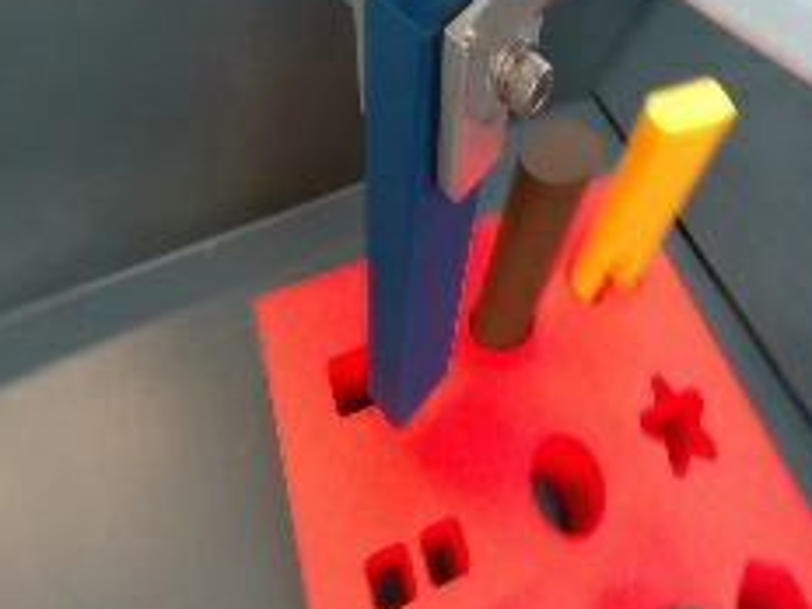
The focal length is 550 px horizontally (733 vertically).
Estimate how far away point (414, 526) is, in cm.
24.0
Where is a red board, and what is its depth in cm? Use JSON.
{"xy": [428, 551], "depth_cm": 25.8}
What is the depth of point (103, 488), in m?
0.282
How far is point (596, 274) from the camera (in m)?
0.288
